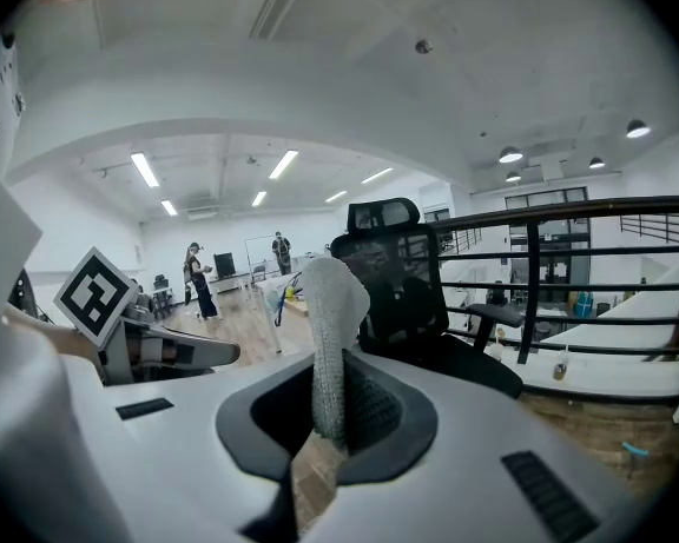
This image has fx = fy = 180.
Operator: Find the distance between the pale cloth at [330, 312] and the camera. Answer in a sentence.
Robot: The estimated depth of the pale cloth at [330, 312] from the camera is 0.10 m.
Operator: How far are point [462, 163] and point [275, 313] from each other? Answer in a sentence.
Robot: In the real scene, point [462, 163] and point [275, 313] are separated by 5.51 m, point to point.
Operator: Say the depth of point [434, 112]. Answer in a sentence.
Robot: The camera is separated from point [434, 112] by 2.32 m.
